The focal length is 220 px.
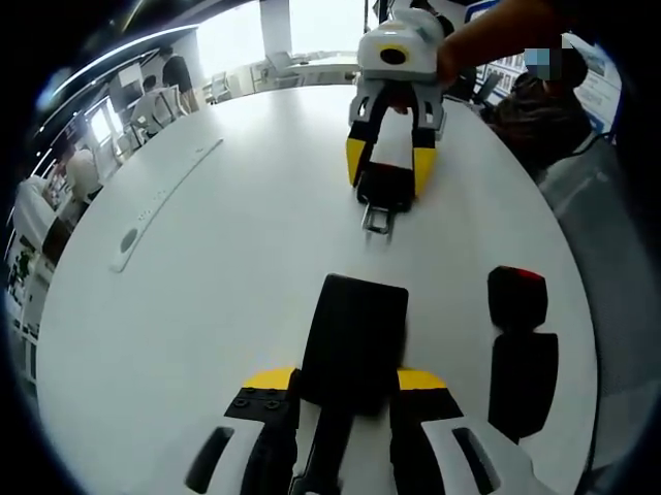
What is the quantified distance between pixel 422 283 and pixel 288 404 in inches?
4.80

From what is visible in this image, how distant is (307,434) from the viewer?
10.0cm

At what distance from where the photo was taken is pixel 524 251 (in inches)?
6.57

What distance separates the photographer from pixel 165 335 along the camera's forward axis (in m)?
0.130

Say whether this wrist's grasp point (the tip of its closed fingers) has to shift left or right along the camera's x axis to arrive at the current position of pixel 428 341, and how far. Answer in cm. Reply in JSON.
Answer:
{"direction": "right", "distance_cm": 5.4}

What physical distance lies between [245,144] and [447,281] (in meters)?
0.338

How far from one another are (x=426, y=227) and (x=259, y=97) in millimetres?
666

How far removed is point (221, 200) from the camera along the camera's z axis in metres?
0.212

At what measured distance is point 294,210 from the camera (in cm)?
19.6

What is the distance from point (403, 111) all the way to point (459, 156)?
106mm

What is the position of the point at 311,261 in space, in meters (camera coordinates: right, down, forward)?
(-0.022, -0.002, 0.166)

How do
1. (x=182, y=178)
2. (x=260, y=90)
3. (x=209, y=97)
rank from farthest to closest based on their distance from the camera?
(x=260, y=90) > (x=209, y=97) > (x=182, y=178)

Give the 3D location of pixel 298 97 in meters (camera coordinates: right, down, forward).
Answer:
(-0.109, -0.435, 0.441)

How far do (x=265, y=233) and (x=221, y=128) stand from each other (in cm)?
37.9

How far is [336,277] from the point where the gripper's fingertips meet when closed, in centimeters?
5.2

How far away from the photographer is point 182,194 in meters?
0.229

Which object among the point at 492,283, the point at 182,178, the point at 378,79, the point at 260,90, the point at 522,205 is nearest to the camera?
the point at 492,283

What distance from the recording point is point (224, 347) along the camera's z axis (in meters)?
0.129

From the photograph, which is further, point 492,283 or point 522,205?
point 522,205

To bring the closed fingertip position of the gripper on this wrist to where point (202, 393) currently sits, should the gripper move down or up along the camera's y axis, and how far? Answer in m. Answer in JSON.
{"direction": "down", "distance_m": 0.031}

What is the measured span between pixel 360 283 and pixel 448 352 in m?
0.078

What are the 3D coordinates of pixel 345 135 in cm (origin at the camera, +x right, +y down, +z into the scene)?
(0.7, -19.0, 28.3)

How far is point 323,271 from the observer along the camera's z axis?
160 mm

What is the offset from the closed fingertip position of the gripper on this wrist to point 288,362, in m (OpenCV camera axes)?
(-0.036, 0.003, 0.010)

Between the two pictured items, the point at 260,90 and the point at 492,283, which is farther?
the point at 260,90

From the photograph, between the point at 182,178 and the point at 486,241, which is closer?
the point at 486,241

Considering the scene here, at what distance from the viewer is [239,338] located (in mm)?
133
